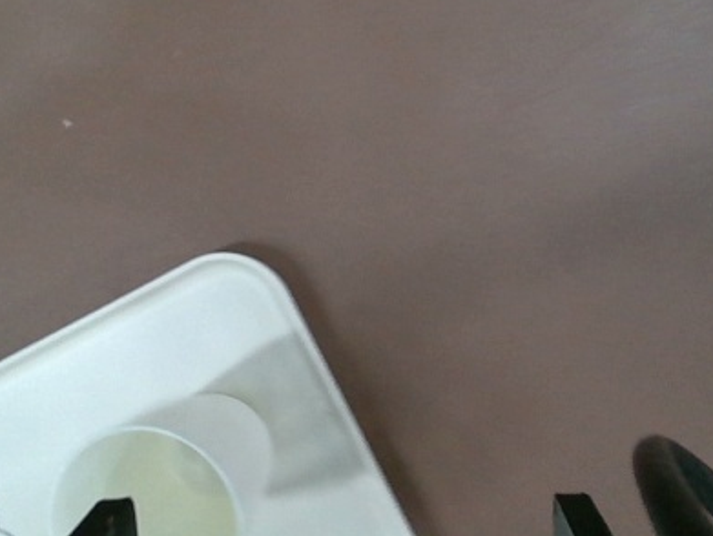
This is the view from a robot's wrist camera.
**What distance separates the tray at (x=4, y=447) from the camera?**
About 36.5 cm

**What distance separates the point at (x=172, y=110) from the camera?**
About 33.6 cm

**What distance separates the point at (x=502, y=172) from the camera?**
About 31.7 cm

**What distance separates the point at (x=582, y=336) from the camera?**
About 31.9 cm

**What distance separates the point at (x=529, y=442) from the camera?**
About 32.8 cm

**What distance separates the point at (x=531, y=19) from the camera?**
About 30.8 cm

